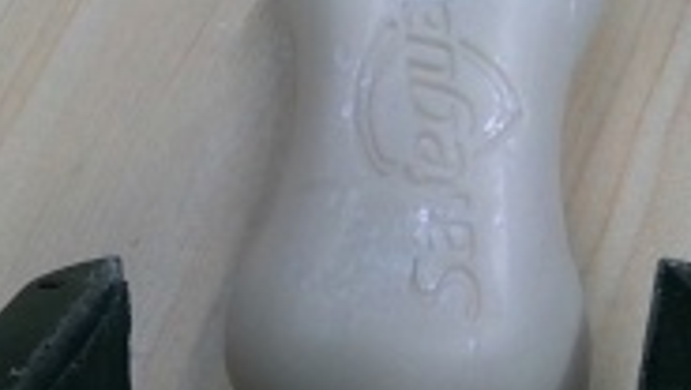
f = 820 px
1. What is the depth value of the soap near (422, 151)?
111 millimetres.
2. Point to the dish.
No dish in view.
3. Does the surface at (538, 215) lie beyond 50 millimetres of the camera? Return a boolean.
True
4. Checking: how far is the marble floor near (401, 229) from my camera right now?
Not in the image.
